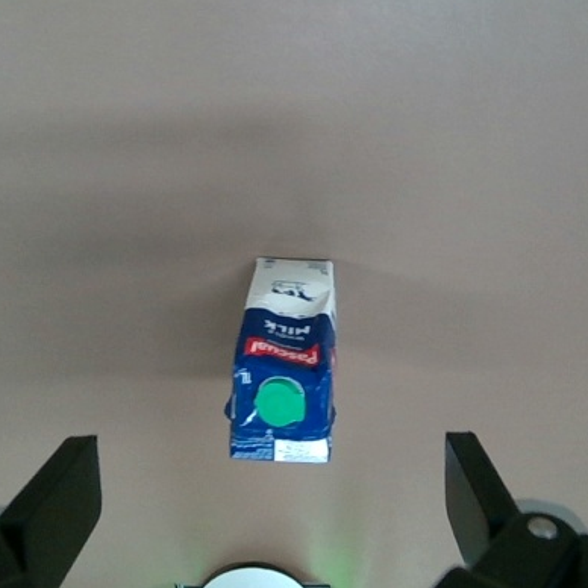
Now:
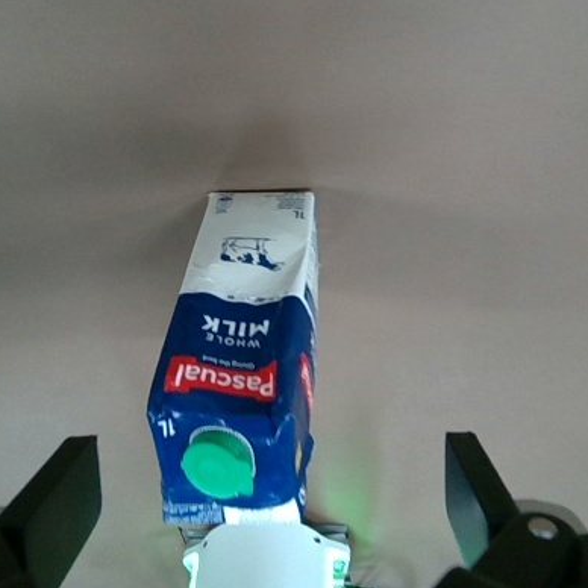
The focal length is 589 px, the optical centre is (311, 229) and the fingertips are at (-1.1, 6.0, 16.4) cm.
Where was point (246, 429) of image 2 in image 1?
[299, 378]
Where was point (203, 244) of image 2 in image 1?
[258, 283]
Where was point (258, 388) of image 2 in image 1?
[305, 359]
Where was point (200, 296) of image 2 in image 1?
[261, 310]
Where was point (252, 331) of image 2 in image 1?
[297, 332]
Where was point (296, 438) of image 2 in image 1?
[330, 393]
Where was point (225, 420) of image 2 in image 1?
[285, 373]
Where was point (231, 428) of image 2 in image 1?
[289, 377]
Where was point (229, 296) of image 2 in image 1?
[280, 312]
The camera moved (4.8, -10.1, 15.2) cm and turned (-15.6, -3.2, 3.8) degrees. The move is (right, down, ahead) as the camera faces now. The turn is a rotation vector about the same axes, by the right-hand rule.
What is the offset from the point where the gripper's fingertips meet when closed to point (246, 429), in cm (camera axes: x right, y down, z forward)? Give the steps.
Same point in image 1: (299, 378)
Lens distortion: small
Corrected for the turn = (299, 378) rotated by (15.6, 3.2, -3.8) degrees = (336, 214)
Parallax in y = 214 - 429 = -215 px
Pixels from centre = 214 - 229 = -15 px
Depth = (focal length · move down - pixels from centre · move ahead) / parallax = (589 · (-10.1) - (-15) · 15.2) / (-215) = (-5948.9 - (-228)) / (-215) = -5720.9 / (-215) = 26.6 cm
Right of the camera = (x - centre x) · depth / focal length = (246 - 311) · 26.6 / 589 = -2.9 cm
Down from the camera = (y - centre y) · depth / focal length = (429 - 229) · 26.6 / 589 = 9.0 cm
Offset = (right, down, depth) - fingertips = (-2.9, 9.0, 26.6) - (-1.1, 6.0, 16.4) = (-1.8, 3.0, 10.2) cm
Between the fingers? no
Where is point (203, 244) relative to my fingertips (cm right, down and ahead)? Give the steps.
Same point in image 1: (258, 283)
Lens distortion: small
Corrected for the turn = (258, 283) rotated by (15.6, 3.2, -3.8) degrees = (289, 124)
Parallax in y = 124 - 244 = -120 px
Pixels from centre = 124 - 229 = -105 px
Depth = (focal length · move down - pixels from centre · move ahead) / parallax = (589 · (-10.1) - (-105) · 15.2) / (-120) = (-5948.9 - (-1596)) / (-120) = -4352.9 / (-120) = 36.3 cm
Right of the camera = (x - centre x) · depth / focal length = (203 - 311) · 36.3 / 589 = -6.7 cm
Down from the camera = (y - centre y) · depth / focal length = (244 - 229) · 36.3 / 589 = 0.9 cm
Offset = (right, down, depth) - fingertips = (-6.7, 0.9, 36.3) - (-1.1, 6.0, 16.4) = (-5.6, -5.1, 19.9) cm
Between the fingers? no
